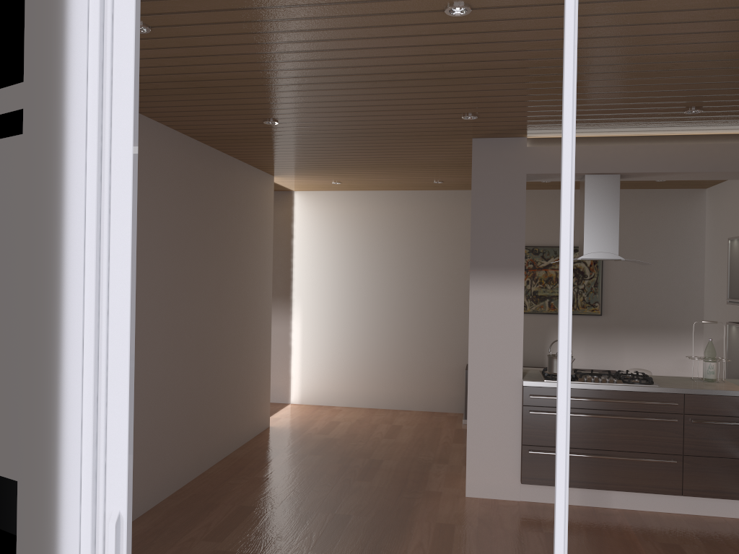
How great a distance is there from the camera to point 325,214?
805cm

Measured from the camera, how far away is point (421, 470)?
545 centimetres

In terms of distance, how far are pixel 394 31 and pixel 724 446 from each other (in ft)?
12.0

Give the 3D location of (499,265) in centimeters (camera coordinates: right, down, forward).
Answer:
(97, -8, 478)

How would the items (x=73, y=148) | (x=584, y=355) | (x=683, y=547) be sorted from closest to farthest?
(x=73, y=148) → (x=683, y=547) → (x=584, y=355)

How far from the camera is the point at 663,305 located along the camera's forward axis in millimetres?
7327

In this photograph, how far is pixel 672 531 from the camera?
423cm

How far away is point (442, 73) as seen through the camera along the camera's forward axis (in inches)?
129

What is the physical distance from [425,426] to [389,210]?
2633 mm

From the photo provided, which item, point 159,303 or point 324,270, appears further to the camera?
point 324,270

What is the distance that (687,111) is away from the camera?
3.89 meters

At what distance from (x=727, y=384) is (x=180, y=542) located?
3963 millimetres

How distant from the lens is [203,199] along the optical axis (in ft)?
17.0

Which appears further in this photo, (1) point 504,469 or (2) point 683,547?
(1) point 504,469

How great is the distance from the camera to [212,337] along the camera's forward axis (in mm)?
5421

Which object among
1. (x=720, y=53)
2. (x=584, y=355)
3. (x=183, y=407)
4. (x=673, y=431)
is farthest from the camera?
(x=584, y=355)

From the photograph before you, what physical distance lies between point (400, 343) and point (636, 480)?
372 cm

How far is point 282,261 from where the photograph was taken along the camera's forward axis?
8142 mm

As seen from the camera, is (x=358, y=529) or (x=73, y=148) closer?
(x=73, y=148)

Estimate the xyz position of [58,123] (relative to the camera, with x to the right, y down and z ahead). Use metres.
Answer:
(-0.77, -0.38, 1.59)

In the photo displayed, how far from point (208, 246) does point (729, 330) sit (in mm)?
4587

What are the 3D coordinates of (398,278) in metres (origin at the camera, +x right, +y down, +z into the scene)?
(0.35, 0.01, 7.88)

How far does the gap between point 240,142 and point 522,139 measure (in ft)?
7.22
